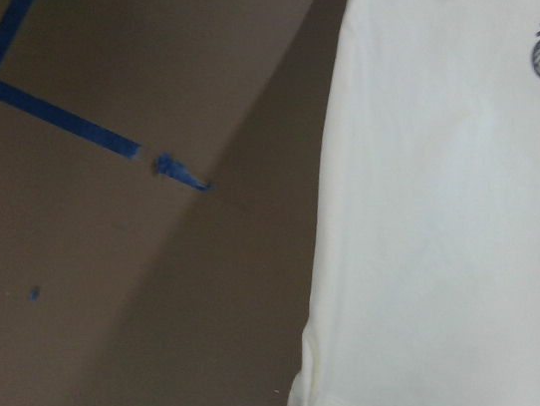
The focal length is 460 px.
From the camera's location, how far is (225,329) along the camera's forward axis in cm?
29.6

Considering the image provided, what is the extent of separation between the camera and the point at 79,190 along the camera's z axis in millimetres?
275

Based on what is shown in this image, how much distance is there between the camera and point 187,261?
0.290m

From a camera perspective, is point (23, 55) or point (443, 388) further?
point (443, 388)

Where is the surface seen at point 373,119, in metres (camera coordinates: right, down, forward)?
(0.063, -0.051, 0.280)

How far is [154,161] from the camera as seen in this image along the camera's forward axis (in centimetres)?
28.4

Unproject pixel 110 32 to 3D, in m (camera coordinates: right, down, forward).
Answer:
(-0.096, -0.103, 0.277)

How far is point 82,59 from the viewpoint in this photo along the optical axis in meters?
0.274

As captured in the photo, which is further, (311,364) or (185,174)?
(185,174)

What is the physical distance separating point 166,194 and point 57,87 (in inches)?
3.49

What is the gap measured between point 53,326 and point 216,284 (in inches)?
3.87

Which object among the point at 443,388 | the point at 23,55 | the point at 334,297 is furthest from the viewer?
the point at 443,388

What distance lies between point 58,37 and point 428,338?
11.36 inches

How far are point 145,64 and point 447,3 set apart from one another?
19.4 centimetres

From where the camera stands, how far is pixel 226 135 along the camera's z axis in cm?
29.2

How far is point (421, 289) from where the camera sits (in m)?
0.290

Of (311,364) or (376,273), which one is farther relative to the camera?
(376,273)

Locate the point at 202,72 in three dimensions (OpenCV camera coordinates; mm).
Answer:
(-42, -82, 289)

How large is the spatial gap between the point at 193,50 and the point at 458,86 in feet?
0.553

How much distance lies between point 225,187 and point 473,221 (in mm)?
168

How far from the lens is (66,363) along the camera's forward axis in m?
0.277

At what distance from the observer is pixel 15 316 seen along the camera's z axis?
0.270 metres

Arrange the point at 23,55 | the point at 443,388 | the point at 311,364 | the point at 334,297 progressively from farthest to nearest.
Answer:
the point at 443,388
the point at 23,55
the point at 334,297
the point at 311,364
